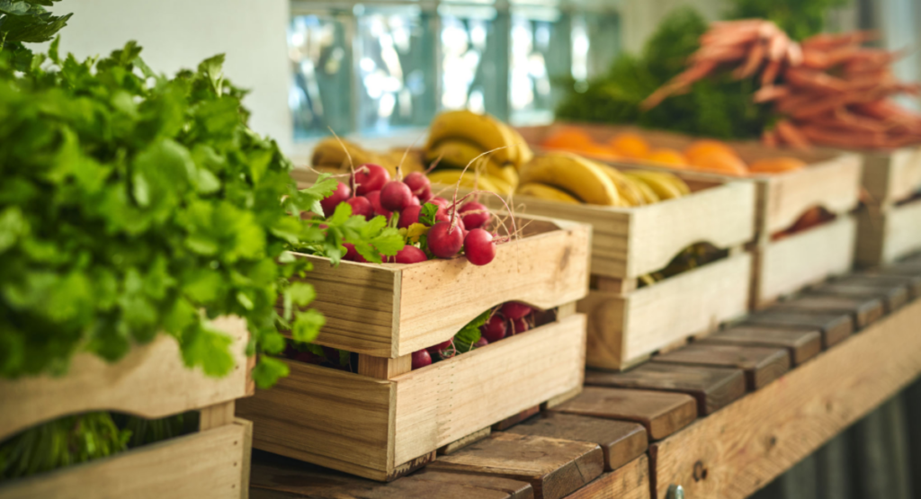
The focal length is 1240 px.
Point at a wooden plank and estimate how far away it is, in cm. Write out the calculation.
Position in the image: (486, 386)
Endpoints: (395, 428), (583, 340)
Size in the image = √((583 − 395)² + (428 − 340)²) = 208 px
Physical size ≈ 18.6 cm
Distance from the camera = focal length × physical size / size in the image = 1240 × 18.6 / 208 = 110.9 cm
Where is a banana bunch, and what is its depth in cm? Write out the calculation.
Position in the image: (595, 182)
Endpoints: (520, 174), (689, 191)
Size in the image = √((689 − 520)² + (191 − 174)²) = 170 px
Physical size ≈ 19.4 cm
Distance from the camera = focal length × physical size / size in the image = 1240 × 19.4 / 170 = 141.5 cm
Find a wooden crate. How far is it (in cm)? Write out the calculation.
Position in the image: (414, 399)
Endpoints: (254, 441), (582, 358)
Size in the image = √((582 − 254)² + (441 − 358)²) = 338 px
Physical size ≈ 29.1 cm
Distance from the camera = focal length × physical size / size in the image = 1240 × 29.1 / 338 = 106.8 cm
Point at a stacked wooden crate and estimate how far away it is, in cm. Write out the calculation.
Position in the image: (417, 319)
Endpoints: (254, 441), (585, 275)
Size in the image = √((585 − 254)² + (441 − 275)²) = 370 px
Physical size ≈ 31.6 cm
Distance from the camera = focal length × physical size / size in the image = 1240 × 31.6 / 370 = 105.9 cm
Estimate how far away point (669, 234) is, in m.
1.37
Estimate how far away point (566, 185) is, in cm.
140.0
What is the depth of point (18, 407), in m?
0.82
